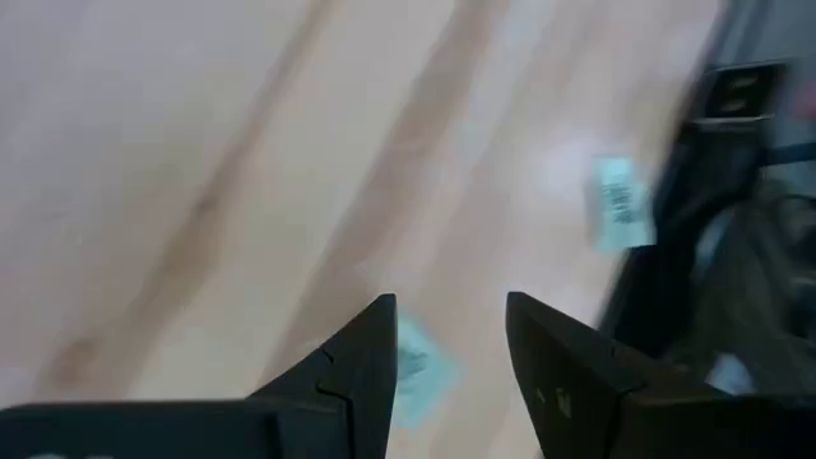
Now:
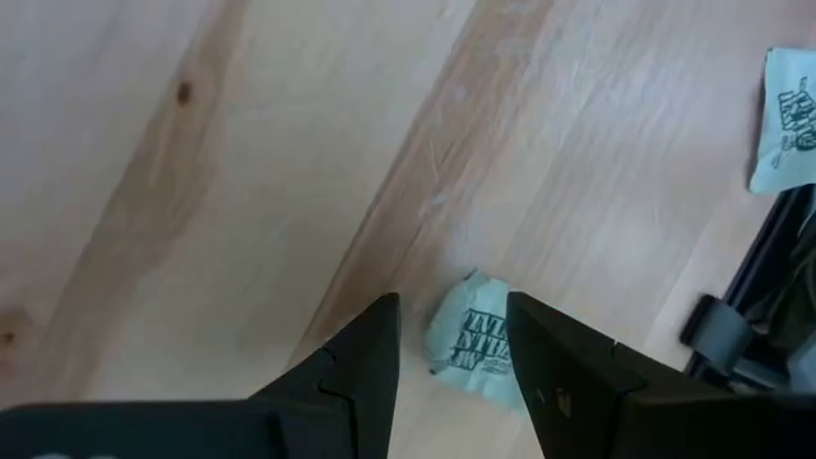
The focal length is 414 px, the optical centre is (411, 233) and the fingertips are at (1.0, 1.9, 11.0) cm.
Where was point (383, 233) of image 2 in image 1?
[325, 286]
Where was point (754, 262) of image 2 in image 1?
[620, 303]
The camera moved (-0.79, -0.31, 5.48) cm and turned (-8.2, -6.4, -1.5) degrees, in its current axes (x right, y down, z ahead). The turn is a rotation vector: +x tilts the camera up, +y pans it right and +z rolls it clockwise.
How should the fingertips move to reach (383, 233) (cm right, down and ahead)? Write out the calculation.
Same point in image 1: (325, 286)
Lens distortion: small
With the camera's turn undone = (325, 286) rotated by (8.2, 6.4, 1.5) degrees = (372, 224)
Shift in x = 372 - 383 = -11 px
Pixels from centre = 372 - 411 = -39 px
Depth = (focal length * move right - pixels from centre * move ahead) / shift = (414 * (-0.79) - (-39) * 5.48) / (-11) = (-327.06 - (-213.72)) / (-11) = -113.34 / (-11) = 10.3 cm
Right of the camera = (x - centre x) * depth / focal length = (383 - 411) * 10.3 / 414 = -0.7 cm
Down from the camera = (y - centre y) * depth / focal length = (233 - 233) * 10.3 / 414 = 0.0 cm
From the fingertips = (right, down, depth) - fingertips = (-0.7, 0.0, 10.3) - (1.0, 1.9, 11.0) = (-1.7, -1.9, -0.7) cm
Would the fingertips close on that exact spot? no
